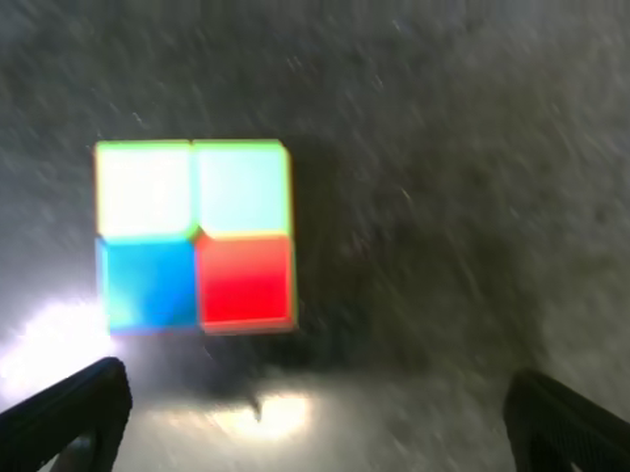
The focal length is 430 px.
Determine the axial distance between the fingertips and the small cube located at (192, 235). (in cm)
About 3.1 cm
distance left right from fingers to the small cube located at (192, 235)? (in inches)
1.4 in to the left
